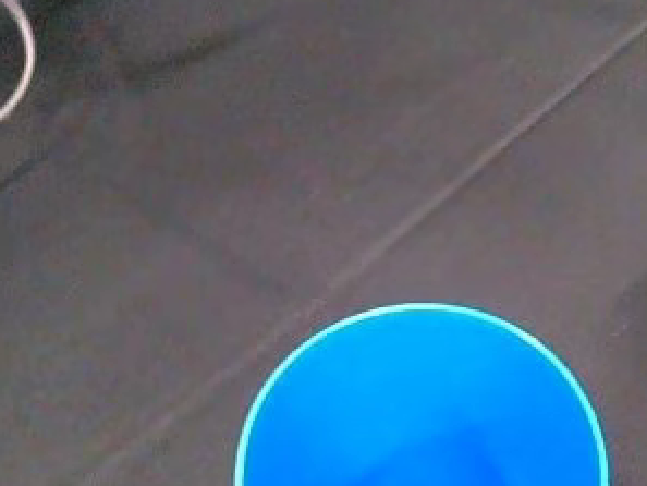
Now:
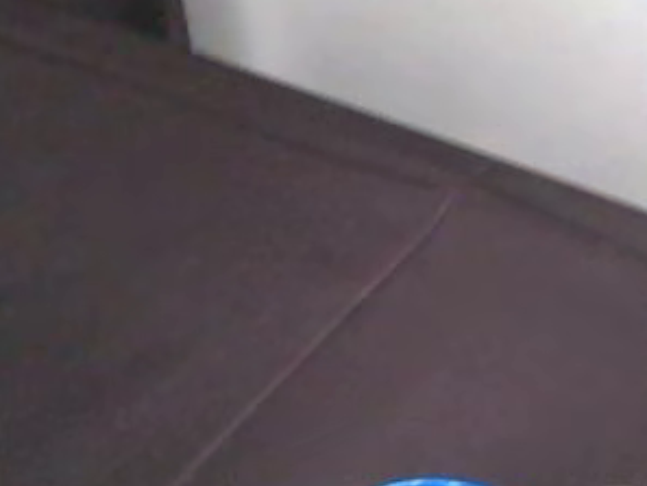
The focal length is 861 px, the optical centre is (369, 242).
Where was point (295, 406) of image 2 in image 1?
[580, 117]
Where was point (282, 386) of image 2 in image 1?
[564, 101]
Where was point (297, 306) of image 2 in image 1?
[566, 40]
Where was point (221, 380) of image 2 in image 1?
[500, 93]
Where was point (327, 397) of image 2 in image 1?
[612, 112]
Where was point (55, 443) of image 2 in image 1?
[343, 133]
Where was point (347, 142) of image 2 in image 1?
out of view
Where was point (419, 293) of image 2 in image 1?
out of view
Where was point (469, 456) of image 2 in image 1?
out of view
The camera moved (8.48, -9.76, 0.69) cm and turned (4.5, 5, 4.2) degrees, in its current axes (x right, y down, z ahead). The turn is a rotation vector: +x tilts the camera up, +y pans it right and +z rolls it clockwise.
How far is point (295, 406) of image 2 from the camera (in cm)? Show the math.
In image 1: (580, 117)
Lens distortion: small
Without the rotation = (580, 117) rotated by (-4.5, -5, -4.2) degrees = (493, 175)
Shift in y = 175 - 406 = -231 px
Pixels from centre = 175 - 242 = -67 px
Depth = (focal length · move down - pixels from centre · move ahead) / shift = (861 · (-9.76) - (-67) · 0.69) / (-231) = (-8403.36 - (-46.23)) / (-231) = -8357.13 / (-231) = 36.2 cm
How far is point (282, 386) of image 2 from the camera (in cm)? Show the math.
In image 1: (564, 101)
Lens distortion: small
Without the rotation = (564, 101) rotated by (-4.5, -5, -4.2) degrees = (477, 160)
Shift in y = 160 - 386 = -226 px
Pixels from centre = 160 - 242 = -82 px
Depth = (focal length · move down - pixels from centre · move ahead) / shift = (861 · (-9.76) - (-82) · 0.69) / (-226) = (-8403.36 - (-56.58)) / (-226) = -8346.78 / (-226) = 36.9 cm
